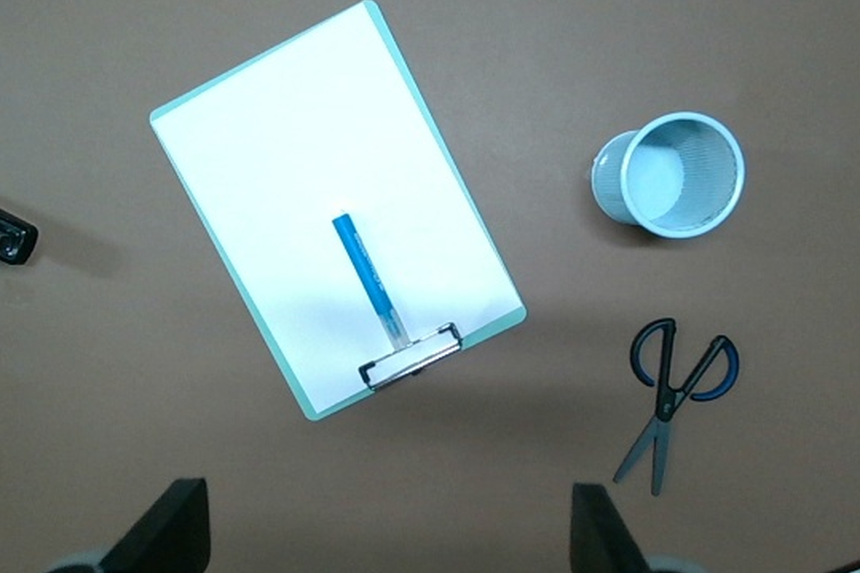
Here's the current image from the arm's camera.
Q: With the gripper opened to 100 millimeters, will the clipboard fit between the fingers?
A: nope
Q: What depth does the camera see the blue marker at? Roughly is fine.
A: around 534 millimeters
